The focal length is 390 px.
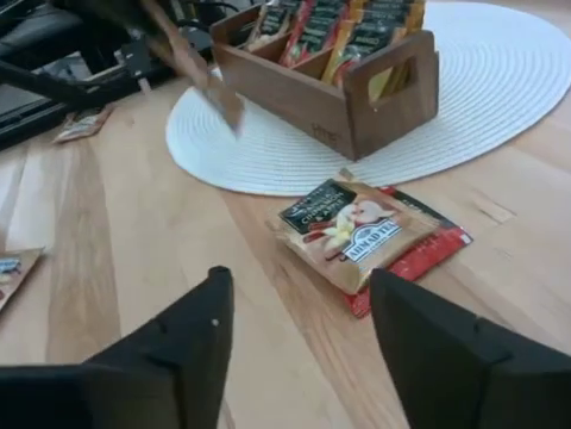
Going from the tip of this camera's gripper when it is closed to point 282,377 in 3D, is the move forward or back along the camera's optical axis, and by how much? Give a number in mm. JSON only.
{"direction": "forward", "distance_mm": 62}

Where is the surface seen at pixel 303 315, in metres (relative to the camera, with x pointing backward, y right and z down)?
(-0.194, 0.009, 0.050)

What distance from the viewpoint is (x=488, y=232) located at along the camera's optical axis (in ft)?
0.673

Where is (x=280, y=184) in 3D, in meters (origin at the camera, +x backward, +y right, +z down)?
(-0.278, -0.004, -0.022)

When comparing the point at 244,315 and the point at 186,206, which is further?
the point at 186,206

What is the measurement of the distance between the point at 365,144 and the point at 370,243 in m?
0.096

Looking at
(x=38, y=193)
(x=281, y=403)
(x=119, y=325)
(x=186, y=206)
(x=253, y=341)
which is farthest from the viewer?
(x=38, y=193)

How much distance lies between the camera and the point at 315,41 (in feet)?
1.103

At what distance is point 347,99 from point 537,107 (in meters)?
0.134

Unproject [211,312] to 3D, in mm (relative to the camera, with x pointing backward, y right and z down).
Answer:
(-77, -15, 20)

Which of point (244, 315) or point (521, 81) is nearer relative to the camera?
point (244, 315)

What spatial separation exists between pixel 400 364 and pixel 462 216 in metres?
0.151

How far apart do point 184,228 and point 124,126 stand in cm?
23.0

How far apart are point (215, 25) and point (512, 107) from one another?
11.52 inches

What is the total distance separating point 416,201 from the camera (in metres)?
0.229

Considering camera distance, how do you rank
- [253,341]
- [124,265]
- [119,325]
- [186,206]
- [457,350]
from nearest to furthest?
[457,350], [253,341], [119,325], [124,265], [186,206]

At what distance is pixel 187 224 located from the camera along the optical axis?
270 millimetres

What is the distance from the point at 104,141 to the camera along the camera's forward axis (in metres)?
0.417

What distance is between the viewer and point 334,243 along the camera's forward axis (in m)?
0.209

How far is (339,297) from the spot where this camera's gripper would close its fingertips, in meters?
0.093

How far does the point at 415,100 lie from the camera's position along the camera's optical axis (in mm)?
277

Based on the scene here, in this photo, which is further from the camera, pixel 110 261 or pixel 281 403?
pixel 110 261

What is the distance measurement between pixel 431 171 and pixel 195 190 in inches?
6.75

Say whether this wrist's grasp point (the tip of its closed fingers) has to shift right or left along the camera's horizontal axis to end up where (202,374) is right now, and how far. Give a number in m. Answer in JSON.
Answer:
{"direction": "left", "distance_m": 0.020}

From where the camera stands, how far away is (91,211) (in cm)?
31.5

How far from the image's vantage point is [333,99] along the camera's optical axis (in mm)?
259

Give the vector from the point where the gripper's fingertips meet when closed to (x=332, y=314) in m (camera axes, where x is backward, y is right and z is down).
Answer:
(-0.081, 0.018, 0.030)
